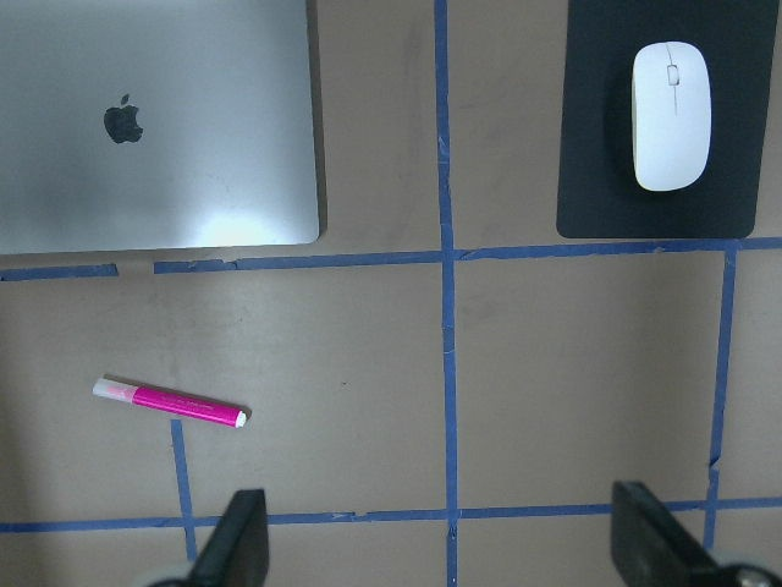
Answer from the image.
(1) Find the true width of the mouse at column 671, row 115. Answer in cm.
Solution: 6.2 centimetres.
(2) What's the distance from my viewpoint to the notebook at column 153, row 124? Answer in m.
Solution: 0.453 metres.
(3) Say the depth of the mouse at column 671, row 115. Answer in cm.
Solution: 43.5 centimetres.
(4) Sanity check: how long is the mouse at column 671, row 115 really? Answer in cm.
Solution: 11.3 centimetres.
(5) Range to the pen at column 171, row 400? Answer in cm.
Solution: 49.7 centimetres.
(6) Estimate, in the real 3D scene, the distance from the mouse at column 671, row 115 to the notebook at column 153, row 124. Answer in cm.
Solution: 40.8 centimetres.
